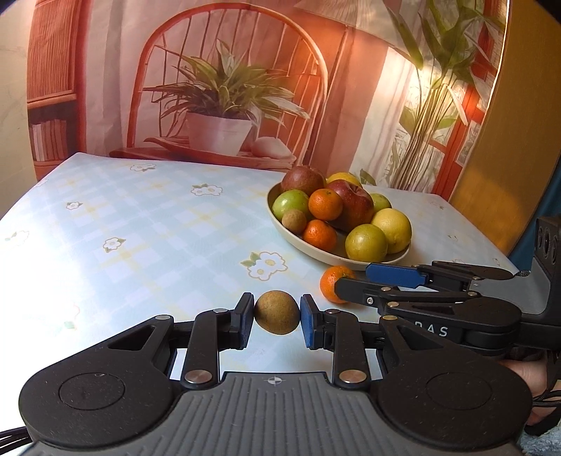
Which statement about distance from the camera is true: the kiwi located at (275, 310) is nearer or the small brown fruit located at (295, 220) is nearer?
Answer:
The kiwi is nearer.
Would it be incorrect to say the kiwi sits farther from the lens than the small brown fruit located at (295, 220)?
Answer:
Yes.
